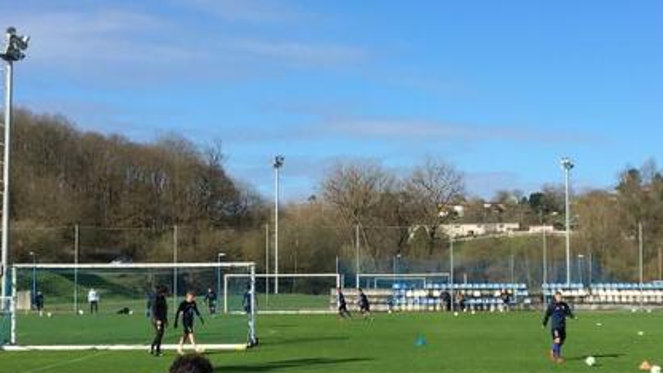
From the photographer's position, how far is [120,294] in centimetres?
5423

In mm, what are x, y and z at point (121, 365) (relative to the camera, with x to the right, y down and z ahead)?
(-4800, 4125, 22623)

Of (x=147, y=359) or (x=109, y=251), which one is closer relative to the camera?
(x=147, y=359)

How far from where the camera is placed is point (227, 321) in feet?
145

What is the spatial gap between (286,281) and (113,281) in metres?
11.7

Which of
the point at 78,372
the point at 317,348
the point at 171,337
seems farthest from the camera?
the point at 171,337

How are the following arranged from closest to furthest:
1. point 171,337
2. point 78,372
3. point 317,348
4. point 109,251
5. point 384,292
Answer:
point 78,372 < point 317,348 < point 171,337 < point 384,292 < point 109,251

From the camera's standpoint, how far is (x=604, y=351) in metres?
25.2

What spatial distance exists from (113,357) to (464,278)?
4408 centimetres

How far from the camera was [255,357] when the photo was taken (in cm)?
2465

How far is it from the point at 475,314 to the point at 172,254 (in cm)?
2876

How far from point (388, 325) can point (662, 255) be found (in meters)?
44.2

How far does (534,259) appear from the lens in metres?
72.1

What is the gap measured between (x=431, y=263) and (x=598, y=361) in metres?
47.2

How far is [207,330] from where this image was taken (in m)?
37.4

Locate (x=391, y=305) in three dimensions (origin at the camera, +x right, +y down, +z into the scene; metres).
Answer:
(3.50, 6.94, 56.97)

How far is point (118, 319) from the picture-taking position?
1790 inches

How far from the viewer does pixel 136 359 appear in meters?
24.5

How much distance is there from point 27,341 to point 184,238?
44.2 m

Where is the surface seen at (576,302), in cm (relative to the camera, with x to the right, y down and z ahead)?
(1462, 691, 5789)

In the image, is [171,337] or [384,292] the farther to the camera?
[384,292]

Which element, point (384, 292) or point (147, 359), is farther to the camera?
point (384, 292)

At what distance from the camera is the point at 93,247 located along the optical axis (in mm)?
73530
